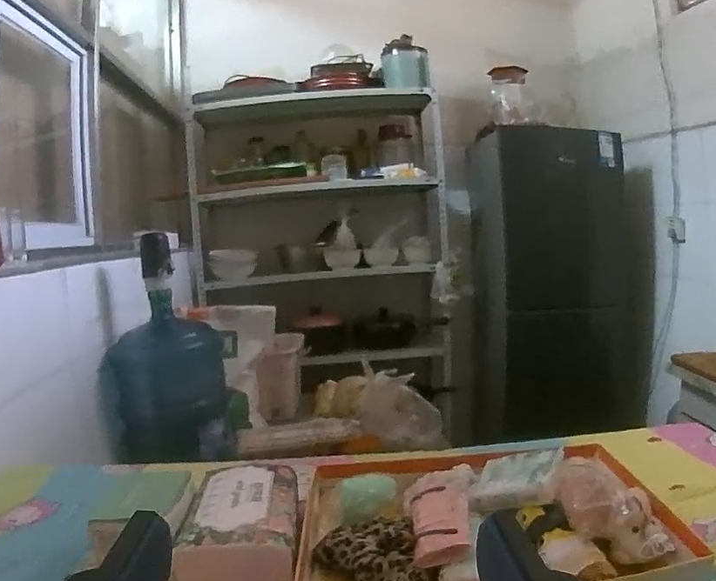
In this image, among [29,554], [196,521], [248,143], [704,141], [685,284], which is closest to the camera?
[196,521]

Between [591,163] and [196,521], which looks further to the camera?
[591,163]

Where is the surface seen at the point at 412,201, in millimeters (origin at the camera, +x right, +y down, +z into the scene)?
(245, -405, 2399)

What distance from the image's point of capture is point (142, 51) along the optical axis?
1922 millimetres

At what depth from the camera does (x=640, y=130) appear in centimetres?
207.6

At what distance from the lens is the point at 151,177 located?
2031 mm

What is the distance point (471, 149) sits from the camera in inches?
91.05

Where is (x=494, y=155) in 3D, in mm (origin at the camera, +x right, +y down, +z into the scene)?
(528, -538, 2009)

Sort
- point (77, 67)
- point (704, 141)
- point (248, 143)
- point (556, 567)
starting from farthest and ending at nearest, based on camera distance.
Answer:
point (248, 143) > point (704, 141) > point (77, 67) > point (556, 567)

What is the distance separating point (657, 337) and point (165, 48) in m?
2.586

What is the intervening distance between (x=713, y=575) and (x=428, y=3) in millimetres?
2688

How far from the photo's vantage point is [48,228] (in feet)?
3.484

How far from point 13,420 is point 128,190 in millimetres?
1206

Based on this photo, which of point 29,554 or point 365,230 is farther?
point 365,230

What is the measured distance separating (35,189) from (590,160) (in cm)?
187.2

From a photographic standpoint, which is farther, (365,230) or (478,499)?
(365,230)

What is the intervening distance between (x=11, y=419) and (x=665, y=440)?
3.029ft

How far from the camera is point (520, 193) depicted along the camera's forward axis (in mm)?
1969

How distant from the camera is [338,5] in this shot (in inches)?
93.64

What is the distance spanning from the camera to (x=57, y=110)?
3.741 feet

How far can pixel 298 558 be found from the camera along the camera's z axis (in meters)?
0.341

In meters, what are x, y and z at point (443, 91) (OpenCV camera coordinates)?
(0.414, -0.966, 2.445)

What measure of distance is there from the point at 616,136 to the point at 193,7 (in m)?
2.016
